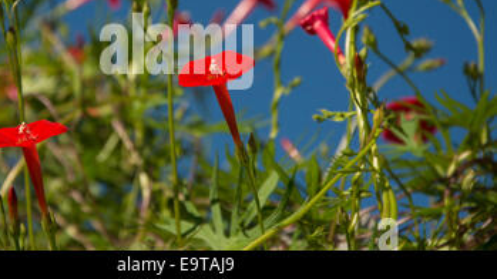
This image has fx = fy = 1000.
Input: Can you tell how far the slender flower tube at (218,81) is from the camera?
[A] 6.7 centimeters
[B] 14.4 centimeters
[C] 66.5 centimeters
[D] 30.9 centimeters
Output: [D]
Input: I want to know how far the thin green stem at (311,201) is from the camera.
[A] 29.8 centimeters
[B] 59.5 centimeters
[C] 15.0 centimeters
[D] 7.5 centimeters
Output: [A]
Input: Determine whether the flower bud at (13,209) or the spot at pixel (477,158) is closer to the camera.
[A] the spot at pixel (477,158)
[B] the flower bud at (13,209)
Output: [B]
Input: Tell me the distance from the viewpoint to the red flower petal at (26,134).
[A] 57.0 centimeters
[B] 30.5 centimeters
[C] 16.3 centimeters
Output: [B]
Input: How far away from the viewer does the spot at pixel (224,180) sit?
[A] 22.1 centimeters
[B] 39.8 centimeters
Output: [B]
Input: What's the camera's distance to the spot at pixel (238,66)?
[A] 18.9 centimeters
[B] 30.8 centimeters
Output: [B]
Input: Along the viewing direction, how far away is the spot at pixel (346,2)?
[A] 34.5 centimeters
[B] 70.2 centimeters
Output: [A]
